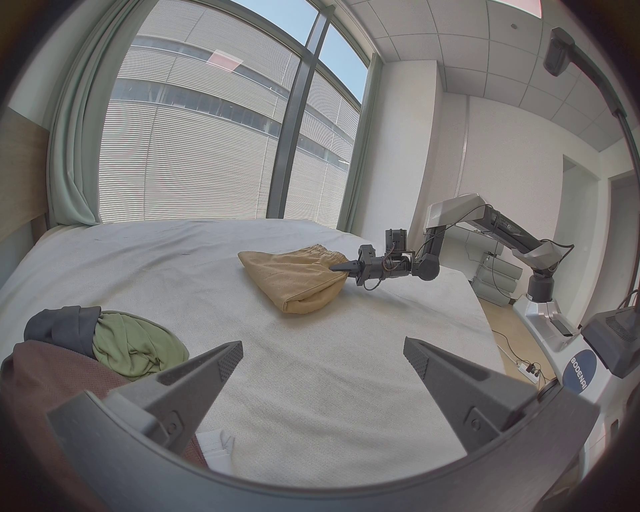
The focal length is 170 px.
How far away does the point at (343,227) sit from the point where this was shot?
214.5 centimetres

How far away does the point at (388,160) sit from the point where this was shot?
186.5 centimetres

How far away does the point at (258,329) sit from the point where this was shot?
26.0 centimetres

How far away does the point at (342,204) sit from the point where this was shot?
206.2 centimetres

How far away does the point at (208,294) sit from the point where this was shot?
30.6 centimetres

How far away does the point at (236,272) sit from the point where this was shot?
41.7 centimetres

